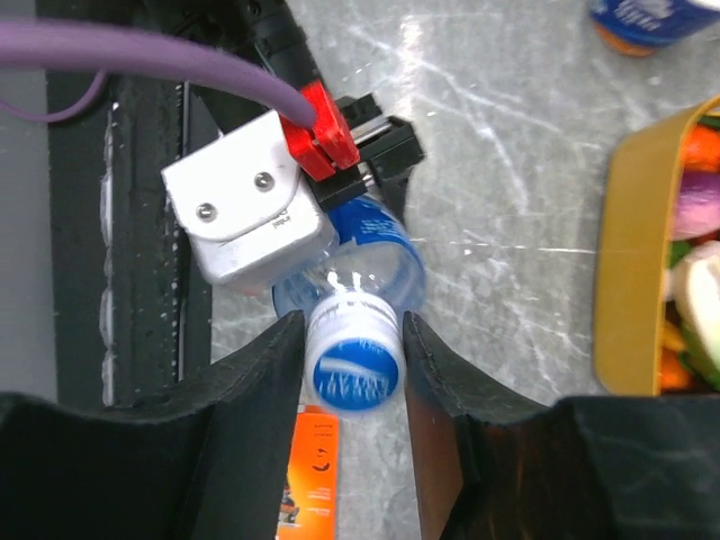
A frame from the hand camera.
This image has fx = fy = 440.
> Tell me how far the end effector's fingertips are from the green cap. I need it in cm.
I can't find the green cap in this picture.
